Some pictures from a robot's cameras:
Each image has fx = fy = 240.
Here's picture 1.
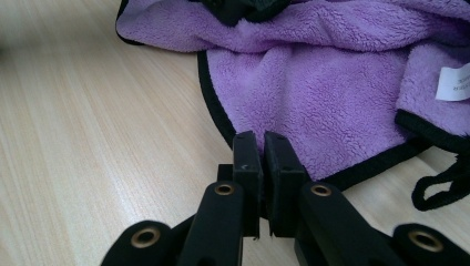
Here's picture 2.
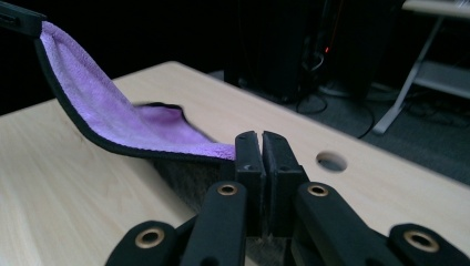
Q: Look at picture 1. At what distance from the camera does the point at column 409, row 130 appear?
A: 5.0 inches
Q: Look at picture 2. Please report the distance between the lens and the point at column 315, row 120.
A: 70.1 inches
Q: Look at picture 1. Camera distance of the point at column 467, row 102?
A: 5.3 inches
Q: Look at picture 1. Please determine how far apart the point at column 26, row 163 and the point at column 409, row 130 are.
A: 9.5 inches
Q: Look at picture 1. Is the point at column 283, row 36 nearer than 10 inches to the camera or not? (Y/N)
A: Y
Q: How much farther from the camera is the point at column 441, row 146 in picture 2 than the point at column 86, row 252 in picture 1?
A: 55.7 inches
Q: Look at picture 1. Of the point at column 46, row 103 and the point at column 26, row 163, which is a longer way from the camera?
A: the point at column 46, row 103
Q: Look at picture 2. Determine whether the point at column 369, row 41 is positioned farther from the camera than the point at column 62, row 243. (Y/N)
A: Y
